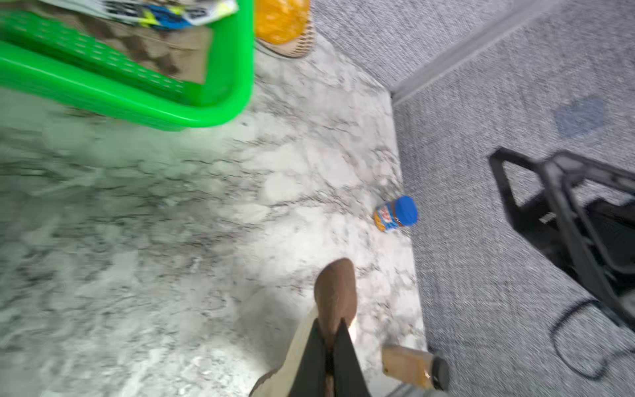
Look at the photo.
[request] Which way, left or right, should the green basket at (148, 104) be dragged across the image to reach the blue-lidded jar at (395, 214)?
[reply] right
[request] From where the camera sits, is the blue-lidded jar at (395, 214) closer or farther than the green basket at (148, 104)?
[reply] farther
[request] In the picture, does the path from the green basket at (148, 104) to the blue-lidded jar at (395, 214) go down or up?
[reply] down
